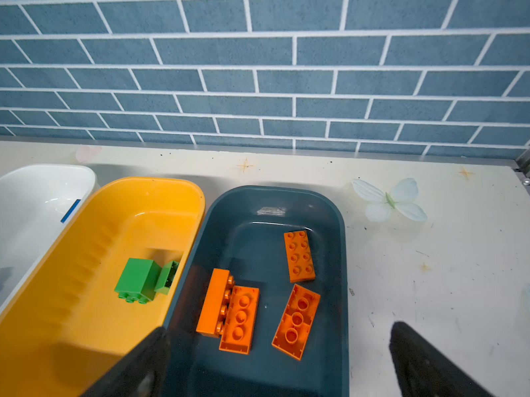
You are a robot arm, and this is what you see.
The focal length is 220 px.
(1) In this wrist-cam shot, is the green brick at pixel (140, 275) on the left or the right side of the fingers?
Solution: left
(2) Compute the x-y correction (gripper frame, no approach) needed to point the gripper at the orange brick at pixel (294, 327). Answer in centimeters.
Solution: The gripper should go 2.1 cm to the right and 12.8 cm down.
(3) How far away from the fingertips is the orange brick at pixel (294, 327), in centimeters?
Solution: roughly 16.3 cm
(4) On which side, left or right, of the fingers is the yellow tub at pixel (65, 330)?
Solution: Left, as far as I can tell.
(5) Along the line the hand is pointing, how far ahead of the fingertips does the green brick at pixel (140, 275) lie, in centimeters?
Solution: Estimated 14.3 cm.
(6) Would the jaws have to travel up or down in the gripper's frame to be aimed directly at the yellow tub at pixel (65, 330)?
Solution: To aim directly at the yellow tub at pixel (65, 330), the end effector must shift, in its own frame, down.
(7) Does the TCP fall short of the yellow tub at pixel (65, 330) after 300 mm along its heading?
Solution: No.
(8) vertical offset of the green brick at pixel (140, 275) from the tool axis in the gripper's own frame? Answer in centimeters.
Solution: The up/down move of the end effector in its own frame that lines it up with the green brick at pixel (140, 275) is 9.9 cm down.
